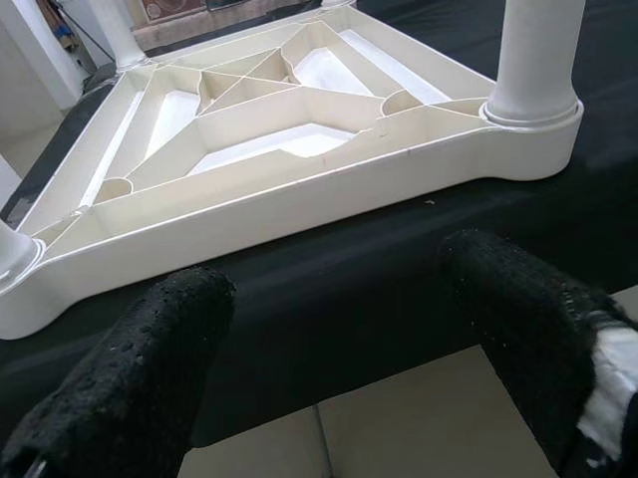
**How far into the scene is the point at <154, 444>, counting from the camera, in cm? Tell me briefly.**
Maybe 6.3 cm.

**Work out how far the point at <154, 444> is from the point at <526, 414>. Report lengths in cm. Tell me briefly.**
That's roughly 6.5 cm.

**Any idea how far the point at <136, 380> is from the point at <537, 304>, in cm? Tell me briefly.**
The distance is about 6.4 cm.

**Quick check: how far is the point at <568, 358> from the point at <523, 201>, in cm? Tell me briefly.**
It's about 18.0 cm.

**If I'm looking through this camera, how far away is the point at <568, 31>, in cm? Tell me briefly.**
The camera is 18.5 cm from the point at <568, 31>.

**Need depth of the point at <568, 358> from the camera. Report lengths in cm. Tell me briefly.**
Maybe 6.2 cm.

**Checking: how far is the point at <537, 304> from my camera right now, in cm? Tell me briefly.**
I'd say 6.7 cm.

